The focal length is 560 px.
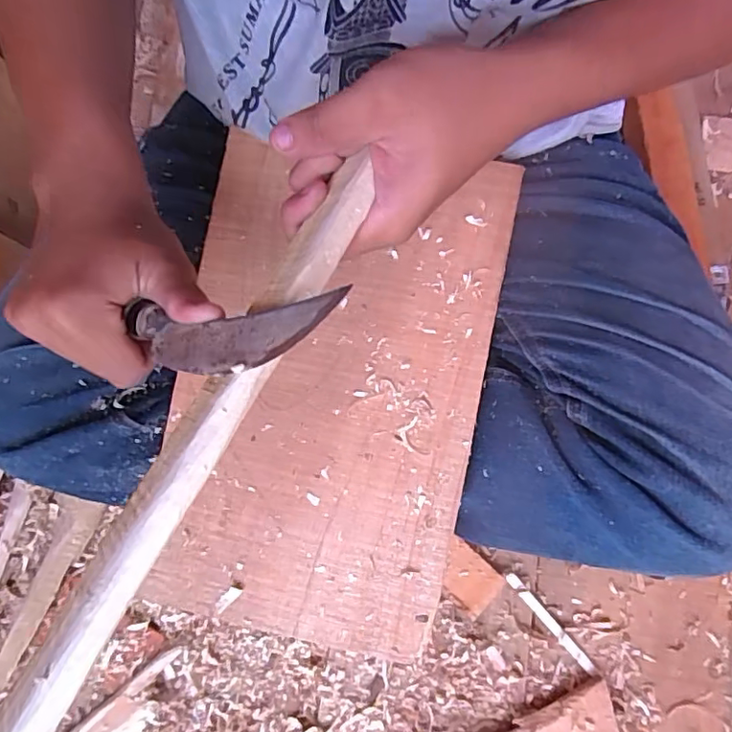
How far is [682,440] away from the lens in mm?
312

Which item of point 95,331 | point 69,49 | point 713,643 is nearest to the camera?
point 95,331

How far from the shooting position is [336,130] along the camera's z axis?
225 mm

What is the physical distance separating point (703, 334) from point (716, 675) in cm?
34.1

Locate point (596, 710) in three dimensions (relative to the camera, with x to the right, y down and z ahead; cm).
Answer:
(19.4, 29.0, 47.5)

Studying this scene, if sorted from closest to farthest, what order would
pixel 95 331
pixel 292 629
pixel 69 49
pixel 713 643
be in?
pixel 95 331 → pixel 69 49 → pixel 292 629 → pixel 713 643

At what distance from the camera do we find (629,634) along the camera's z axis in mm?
505

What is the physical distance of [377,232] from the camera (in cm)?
24.3

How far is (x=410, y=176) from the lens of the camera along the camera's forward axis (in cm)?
23.2

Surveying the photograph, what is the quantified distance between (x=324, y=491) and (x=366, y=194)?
200mm

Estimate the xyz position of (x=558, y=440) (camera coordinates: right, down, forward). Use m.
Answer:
(0.115, 0.045, 0.339)

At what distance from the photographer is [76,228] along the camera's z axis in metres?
0.258

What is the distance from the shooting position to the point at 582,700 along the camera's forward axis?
0.478m

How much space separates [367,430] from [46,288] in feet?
0.649

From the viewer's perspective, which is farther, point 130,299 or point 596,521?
point 596,521

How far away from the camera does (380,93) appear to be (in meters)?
0.215

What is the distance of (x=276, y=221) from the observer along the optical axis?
38.4 cm

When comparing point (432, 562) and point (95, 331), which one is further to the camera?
point (432, 562)

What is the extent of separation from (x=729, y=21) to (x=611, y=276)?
0.466 feet

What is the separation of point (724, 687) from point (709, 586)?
8.1 centimetres

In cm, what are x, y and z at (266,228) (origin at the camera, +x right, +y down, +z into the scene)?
(-6.7, -9.4, 38.4)

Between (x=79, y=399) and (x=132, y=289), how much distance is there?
0.154 metres

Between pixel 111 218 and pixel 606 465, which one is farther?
pixel 606 465
